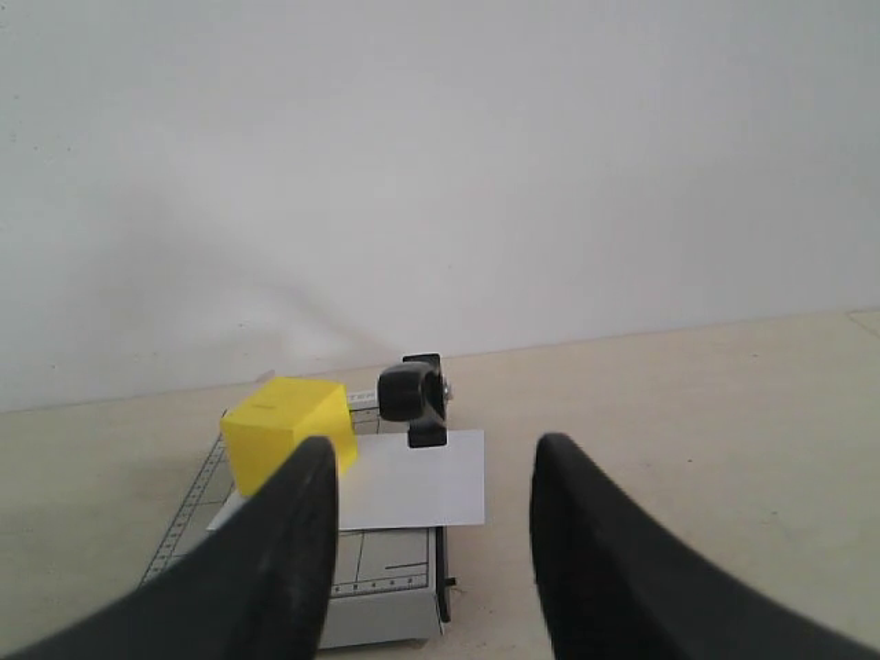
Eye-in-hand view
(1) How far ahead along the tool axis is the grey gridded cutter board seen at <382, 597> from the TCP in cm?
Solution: 18.8 cm
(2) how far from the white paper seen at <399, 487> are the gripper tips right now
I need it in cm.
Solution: 35.0 cm
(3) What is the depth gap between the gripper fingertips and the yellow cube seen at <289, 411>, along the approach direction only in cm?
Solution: 29.2 cm
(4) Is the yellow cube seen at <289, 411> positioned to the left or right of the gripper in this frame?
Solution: Left
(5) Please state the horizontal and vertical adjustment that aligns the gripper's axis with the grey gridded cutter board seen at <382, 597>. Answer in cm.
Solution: Left by 2.7 cm; down by 20.7 cm
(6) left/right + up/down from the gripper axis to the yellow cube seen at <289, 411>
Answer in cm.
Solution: Left by 9.3 cm; down by 15.2 cm
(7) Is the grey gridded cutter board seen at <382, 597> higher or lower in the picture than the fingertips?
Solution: Lower
